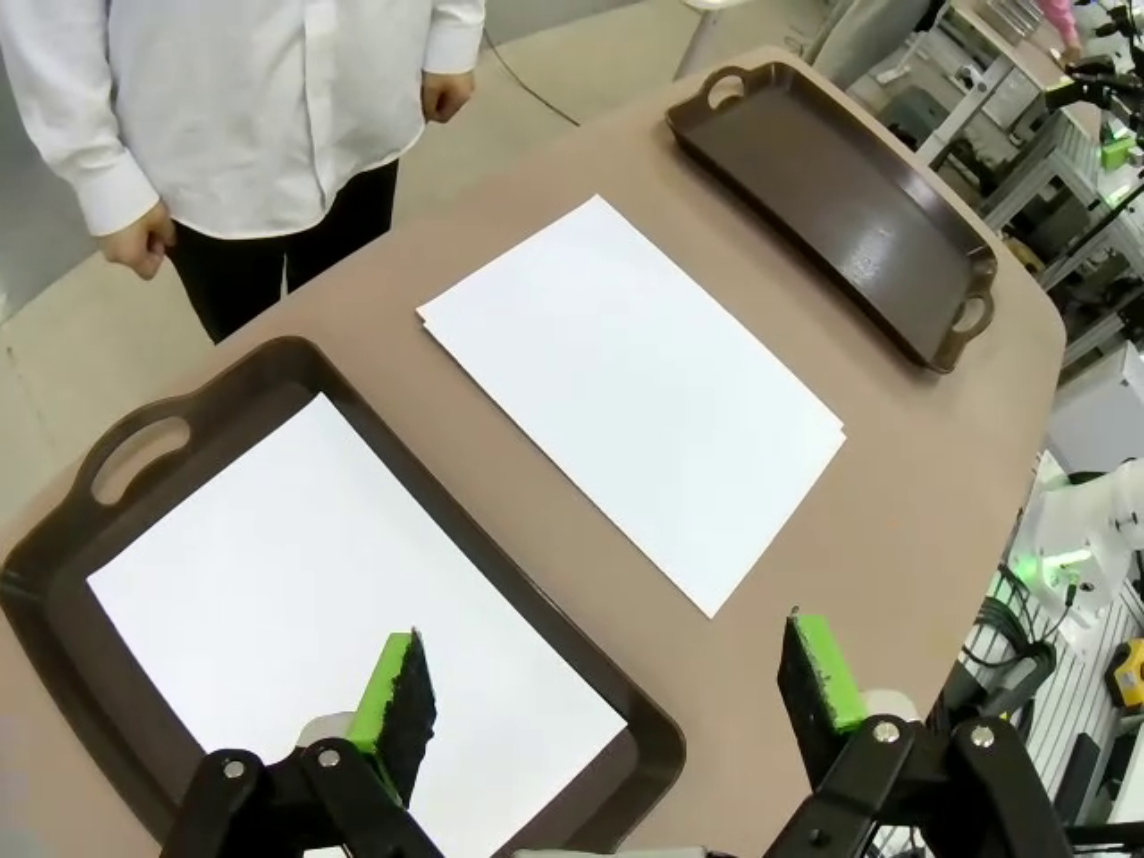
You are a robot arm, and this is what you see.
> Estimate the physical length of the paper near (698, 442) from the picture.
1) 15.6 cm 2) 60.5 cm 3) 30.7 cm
3) 30.7 cm
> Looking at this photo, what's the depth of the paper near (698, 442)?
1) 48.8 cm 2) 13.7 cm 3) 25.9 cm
1) 48.8 cm
